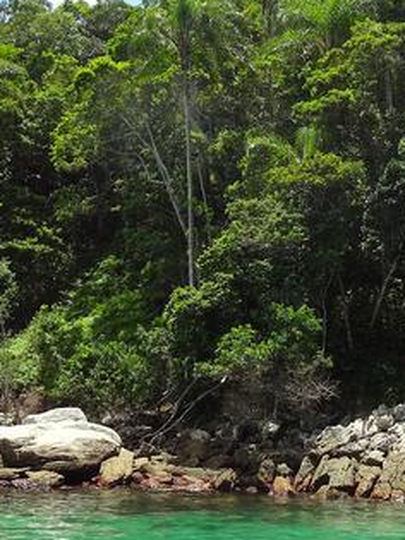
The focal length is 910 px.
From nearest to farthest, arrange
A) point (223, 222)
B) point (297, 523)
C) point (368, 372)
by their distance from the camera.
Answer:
point (297, 523) < point (368, 372) < point (223, 222)

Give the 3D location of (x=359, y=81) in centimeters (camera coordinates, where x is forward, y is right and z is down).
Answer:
(2384, 419, -501)

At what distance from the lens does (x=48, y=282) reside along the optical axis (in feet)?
102

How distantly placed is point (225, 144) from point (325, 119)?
14.0 ft

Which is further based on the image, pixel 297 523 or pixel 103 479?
pixel 103 479

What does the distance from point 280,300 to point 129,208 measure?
9.19 meters

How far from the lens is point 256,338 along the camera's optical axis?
21.0m

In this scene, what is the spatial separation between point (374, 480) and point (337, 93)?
9.75 metres

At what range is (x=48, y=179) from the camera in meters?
34.5

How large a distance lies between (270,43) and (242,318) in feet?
32.4

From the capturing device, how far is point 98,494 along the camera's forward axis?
60.5 feet

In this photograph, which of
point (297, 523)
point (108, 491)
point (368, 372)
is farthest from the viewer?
point (368, 372)

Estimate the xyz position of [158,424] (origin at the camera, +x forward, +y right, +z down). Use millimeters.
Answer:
(23089, -1067, 3708)

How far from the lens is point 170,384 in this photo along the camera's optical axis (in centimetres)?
2287

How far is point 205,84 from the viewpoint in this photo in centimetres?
2759

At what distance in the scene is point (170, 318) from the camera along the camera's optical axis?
22412 mm

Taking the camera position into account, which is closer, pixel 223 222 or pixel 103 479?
pixel 103 479

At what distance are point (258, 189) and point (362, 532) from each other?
12025mm

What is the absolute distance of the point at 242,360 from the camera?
20.2m

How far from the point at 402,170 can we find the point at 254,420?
6.63 meters

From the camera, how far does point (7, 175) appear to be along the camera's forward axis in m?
33.1

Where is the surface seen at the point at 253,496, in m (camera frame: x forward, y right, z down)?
(18.35, 0.98, 4.29)

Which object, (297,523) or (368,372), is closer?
(297,523)
